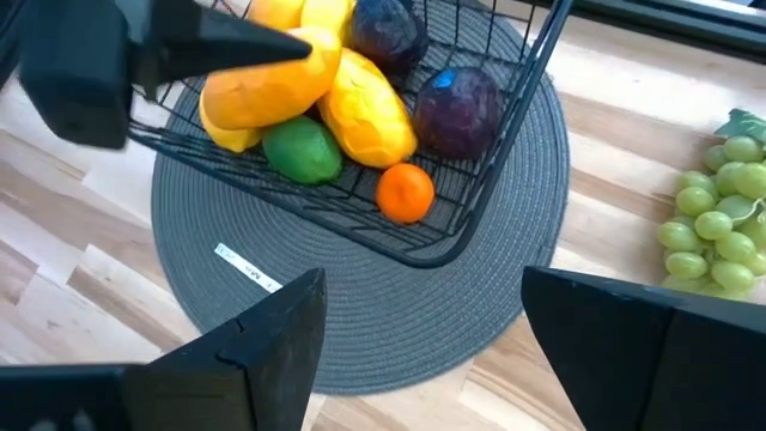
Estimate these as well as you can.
How should I move — left/right, up/down — so the gripper aims at the yellow mango @ column 363, row 109? Reply in plain English.
Answer: The sideways and vertical offset from the gripper's axis to the yellow mango @ column 363, row 109 is 1.2 inches left and 1.1 inches up.
how far forward must the claw go to be level with the yellow mango @ column 363, row 109
Reply in plain English.
Answer: Along where the gripper points, the separation between its tips and the yellow mango @ column 363, row 109 is 7.8 inches.
Is the green fruit @ column 302, row 150 within a radius of 4 inches around the gripper fingertips?
Answer: No
